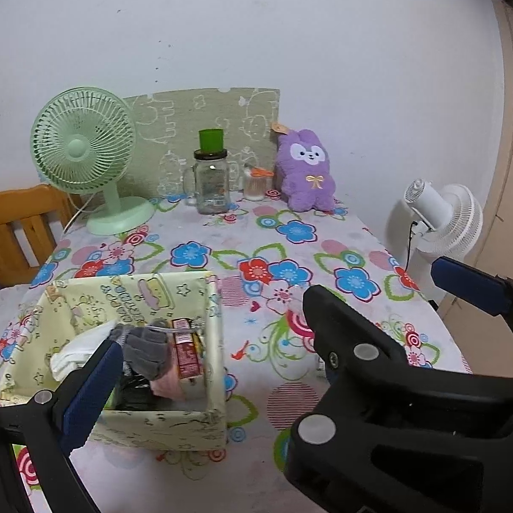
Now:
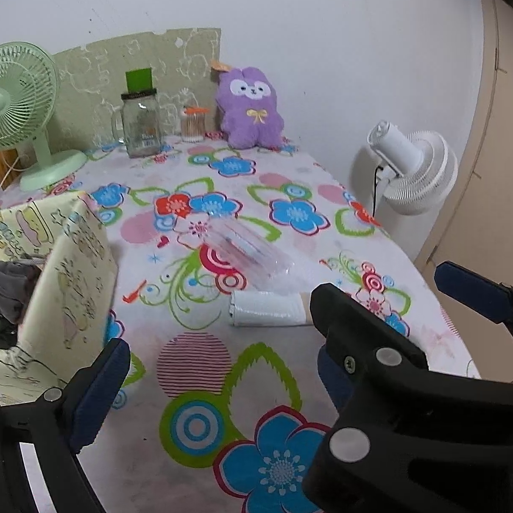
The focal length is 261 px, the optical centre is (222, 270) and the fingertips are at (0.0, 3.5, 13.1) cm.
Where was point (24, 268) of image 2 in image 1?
[161, 335]
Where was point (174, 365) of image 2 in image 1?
[280, 407]
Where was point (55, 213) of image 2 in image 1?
[181, 286]
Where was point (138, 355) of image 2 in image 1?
[251, 401]
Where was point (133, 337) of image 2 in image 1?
[246, 387]
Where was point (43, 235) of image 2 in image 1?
[164, 302]
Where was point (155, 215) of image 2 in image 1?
[242, 280]
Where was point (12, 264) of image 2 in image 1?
[148, 330]
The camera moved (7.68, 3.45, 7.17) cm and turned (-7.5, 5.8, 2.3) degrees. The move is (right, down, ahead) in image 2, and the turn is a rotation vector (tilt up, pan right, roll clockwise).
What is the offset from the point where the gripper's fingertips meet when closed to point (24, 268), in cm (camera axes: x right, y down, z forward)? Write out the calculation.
Match in image 1: (161, 335)
Lens distortion: too large to triangulate
Depth by eye ~ 16.2 cm
Right of the camera ~ -15.5 cm
Down from the camera ~ -0.1 cm
Offset = (right, down, depth) - fingertips = (-15.5, -0.1, 16.2) - (0.0, 3.5, 13.1) = (-15.5, -3.6, 3.1) cm
Is that point where the fingertips would close? no
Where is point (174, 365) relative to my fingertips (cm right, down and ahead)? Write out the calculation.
Match in image 1: (280, 407)
Lens distortion: too large to triangulate
Depth by eye ~ 19.1 cm
Right of the camera ~ -3.7 cm
Down from the camera ~ 7.4 cm
Offset = (right, down, depth) - fingertips = (-3.7, 7.4, 19.1) - (0.0, 3.5, 13.1) = (-3.7, 3.9, 6.0) cm
Is that point where the fingertips would close? no
